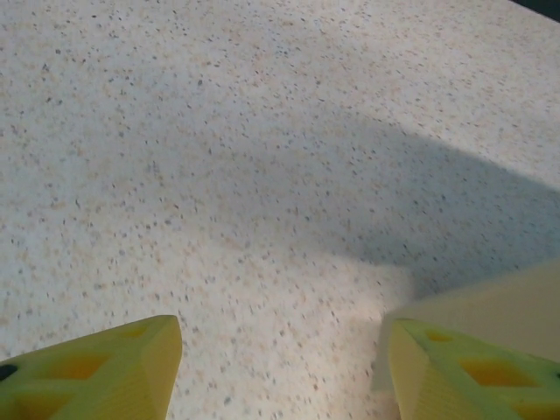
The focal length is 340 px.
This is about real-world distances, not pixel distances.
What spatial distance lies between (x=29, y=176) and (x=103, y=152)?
0.148 feet

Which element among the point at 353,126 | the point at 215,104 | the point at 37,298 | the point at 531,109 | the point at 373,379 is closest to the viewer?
the point at 37,298

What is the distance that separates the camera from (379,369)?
0.222 metres

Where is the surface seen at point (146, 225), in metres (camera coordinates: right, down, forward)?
(-0.085, 0.010, 0.216)

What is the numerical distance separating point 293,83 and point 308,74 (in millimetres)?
17

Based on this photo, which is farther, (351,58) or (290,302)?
(351,58)

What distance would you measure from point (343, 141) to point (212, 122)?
102 mm

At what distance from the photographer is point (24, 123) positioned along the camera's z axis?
0.218 meters

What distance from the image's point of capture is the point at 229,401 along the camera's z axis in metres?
0.197

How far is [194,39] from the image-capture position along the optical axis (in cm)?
26.6

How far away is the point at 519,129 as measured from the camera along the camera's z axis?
0.317 m

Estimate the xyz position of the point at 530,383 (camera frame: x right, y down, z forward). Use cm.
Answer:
(4.5, 3.1, 6.1)

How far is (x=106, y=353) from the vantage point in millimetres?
70

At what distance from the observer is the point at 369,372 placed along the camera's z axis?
0.220 meters

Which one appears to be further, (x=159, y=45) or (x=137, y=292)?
(x=159, y=45)

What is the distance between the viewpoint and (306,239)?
0.238 metres

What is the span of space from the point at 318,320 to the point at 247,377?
0.056 metres

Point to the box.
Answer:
(490,302)
